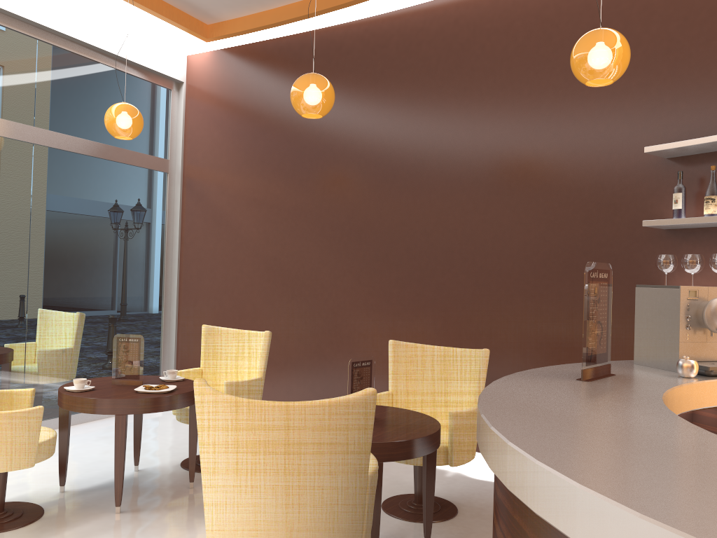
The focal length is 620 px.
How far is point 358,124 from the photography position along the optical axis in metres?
5.66

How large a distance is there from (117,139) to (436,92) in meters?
3.15

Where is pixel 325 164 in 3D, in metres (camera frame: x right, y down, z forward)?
(-0.31, -0.99, 5.84)

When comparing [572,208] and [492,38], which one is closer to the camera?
[572,208]

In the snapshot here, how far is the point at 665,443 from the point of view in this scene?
4.31 ft

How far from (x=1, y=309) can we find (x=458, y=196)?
12.7 feet

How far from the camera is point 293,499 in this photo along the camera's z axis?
2217 mm

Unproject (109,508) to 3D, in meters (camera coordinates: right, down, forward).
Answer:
(-1.50, 1.44, 3.75)

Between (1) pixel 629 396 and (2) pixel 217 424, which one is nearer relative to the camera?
(1) pixel 629 396

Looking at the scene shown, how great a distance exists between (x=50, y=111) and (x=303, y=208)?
238 centimetres

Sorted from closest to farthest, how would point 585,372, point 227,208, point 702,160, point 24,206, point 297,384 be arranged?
point 585,372, point 702,160, point 24,206, point 297,384, point 227,208

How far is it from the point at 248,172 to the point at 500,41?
278cm

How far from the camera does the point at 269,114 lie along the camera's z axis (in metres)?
6.20

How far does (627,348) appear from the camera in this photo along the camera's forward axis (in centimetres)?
405

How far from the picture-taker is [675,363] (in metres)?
2.44

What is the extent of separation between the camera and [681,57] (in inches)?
151

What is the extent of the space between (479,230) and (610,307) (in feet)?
8.61

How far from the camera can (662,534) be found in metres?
0.86

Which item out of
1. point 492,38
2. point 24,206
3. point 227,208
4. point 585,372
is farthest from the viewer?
point 227,208

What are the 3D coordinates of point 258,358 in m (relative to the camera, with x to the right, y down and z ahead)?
(-0.79, 0.70, 4.86)

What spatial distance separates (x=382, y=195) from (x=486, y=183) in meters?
1.00

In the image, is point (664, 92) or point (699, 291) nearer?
point (699, 291)

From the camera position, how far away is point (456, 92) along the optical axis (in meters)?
5.08
